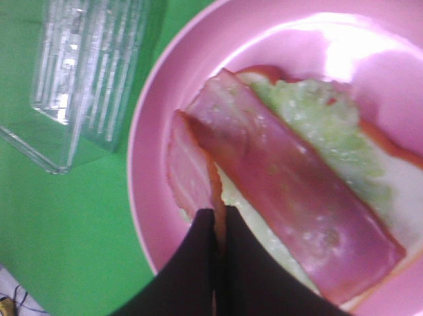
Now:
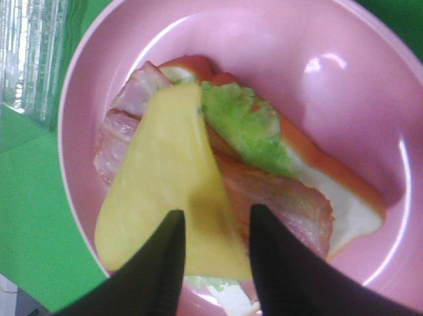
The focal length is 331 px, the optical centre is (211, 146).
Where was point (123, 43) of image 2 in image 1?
[196, 59]
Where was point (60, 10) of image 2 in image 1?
[136, 41]
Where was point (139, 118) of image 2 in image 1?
[209, 124]
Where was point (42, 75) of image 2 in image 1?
[113, 99]
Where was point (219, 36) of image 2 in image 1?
[288, 46]
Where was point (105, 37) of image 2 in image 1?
[182, 52]
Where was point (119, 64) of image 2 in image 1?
[191, 79]
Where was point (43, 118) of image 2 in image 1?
[109, 139]
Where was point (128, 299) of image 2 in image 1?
on the gripper
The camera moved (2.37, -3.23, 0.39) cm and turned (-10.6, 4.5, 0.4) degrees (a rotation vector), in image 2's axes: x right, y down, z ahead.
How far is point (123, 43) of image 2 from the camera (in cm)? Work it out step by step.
In image 1: (196, 59)
Lens distortion: small
With the camera's turn undone = (196, 59) rotated by (10.6, -4.5, -0.4) degrees = (167, -11)
Shift in y = -11 - 43 = -54 px
Pixels from centre = -11 - 146 = -157 px
Depth = (focal length · move down - pixels from centre · move ahead) / shift = (331 · (-3.23) - (-157) · 0.39) / (-54) = (-1069.13 - (-61.23)) / (-54) = -1007.9 / (-54) = 18.7 cm
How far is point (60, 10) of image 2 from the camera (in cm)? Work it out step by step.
In image 1: (136, 41)
Lens distortion: small
With the camera's turn undone = (136, 41) rotated by (10.6, -4.5, -0.4) degrees = (100, -34)
Shift in y = -34 - 10 = -44 px
Pixels from centre = -34 - 146 = -180 px
Depth = (focal length · move down - pixels from centre · move ahead) / shift = (331 · (-3.23) - (-180) · 0.39) / (-44) = (-1069.13 - (-70.2)) / (-44) = -998.93 / (-44) = 22.7 cm
